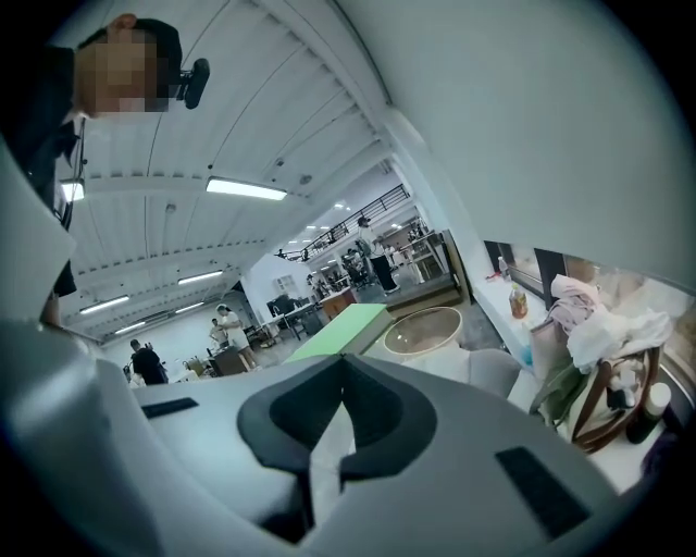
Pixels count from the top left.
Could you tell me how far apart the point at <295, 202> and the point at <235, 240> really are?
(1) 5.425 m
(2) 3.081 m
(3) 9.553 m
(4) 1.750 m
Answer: 4
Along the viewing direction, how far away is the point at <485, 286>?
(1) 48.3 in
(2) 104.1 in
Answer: 1
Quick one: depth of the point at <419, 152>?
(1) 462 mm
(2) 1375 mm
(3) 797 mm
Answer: 2
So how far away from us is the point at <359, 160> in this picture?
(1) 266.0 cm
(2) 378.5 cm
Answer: 1
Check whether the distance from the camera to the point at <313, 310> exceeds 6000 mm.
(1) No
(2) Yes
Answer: 1
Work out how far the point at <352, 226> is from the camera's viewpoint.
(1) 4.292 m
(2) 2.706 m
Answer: 1
